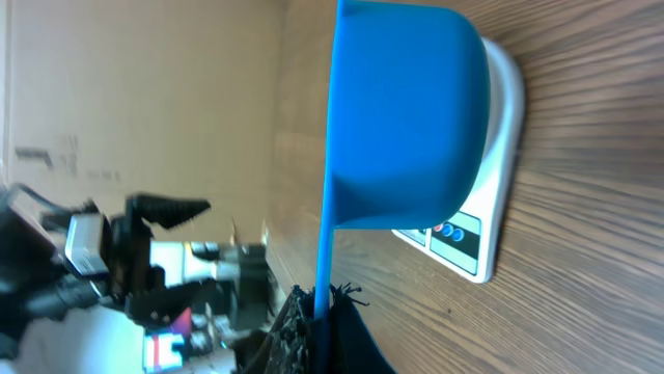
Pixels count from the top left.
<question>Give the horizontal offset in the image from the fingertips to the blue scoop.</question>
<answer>right 2.4 cm</answer>
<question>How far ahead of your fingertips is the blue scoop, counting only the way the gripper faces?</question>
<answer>2.8 cm</answer>
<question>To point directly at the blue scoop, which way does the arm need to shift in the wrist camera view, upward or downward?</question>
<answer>up</answer>
